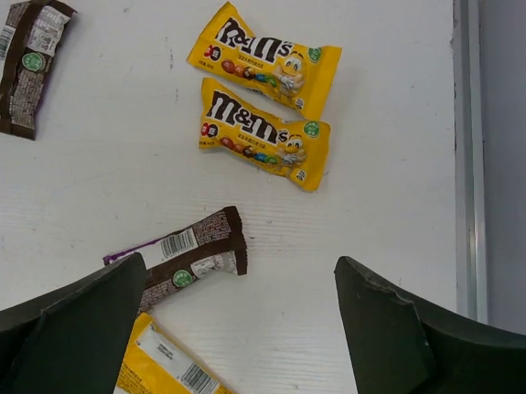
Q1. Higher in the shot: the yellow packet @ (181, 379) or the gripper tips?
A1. The gripper tips

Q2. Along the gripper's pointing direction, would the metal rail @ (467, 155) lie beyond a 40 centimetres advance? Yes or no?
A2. No

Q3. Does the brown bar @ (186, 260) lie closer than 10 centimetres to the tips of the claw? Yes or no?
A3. No

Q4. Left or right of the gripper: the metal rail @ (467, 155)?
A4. Right

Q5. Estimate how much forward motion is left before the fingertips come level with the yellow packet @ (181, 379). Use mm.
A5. Around 6 millimetres

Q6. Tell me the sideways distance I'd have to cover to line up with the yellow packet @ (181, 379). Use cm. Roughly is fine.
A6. Left 6 centimetres

